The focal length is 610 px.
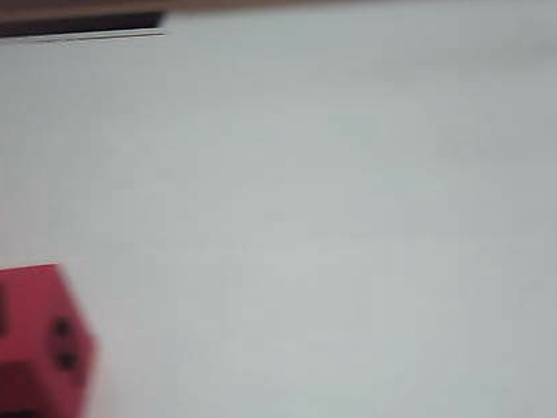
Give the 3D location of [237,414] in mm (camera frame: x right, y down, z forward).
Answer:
(-16, 82, 241)

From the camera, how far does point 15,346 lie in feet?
0.696

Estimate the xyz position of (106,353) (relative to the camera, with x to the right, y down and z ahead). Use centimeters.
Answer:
(-7.8, 6.5, 27.5)

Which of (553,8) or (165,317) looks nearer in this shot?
(165,317)

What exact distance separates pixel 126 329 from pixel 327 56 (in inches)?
12.94

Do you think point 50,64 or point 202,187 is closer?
point 202,187

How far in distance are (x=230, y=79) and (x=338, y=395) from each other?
1.080 ft

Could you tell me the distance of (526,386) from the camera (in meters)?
0.238

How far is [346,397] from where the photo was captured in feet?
0.794

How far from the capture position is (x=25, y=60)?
59.2cm

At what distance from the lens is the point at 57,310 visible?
24.0 cm

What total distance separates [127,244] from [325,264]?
0.112 metres

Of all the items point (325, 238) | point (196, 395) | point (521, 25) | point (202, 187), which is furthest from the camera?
point (521, 25)

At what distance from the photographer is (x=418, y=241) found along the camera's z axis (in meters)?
0.317

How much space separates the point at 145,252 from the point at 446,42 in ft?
1.094

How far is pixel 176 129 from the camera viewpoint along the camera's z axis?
0.447m

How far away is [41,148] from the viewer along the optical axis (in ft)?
1.452

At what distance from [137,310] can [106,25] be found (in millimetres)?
445

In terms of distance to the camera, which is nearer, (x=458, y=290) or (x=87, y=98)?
(x=458, y=290)

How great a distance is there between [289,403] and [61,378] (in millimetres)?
89

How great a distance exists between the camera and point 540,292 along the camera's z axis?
280 mm

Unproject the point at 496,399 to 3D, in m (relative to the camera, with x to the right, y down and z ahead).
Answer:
(0.084, 0.073, 0.234)

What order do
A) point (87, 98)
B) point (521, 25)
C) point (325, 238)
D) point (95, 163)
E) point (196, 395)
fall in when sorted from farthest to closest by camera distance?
point (521, 25) → point (87, 98) → point (95, 163) → point (325, 238) → point (196, 395)
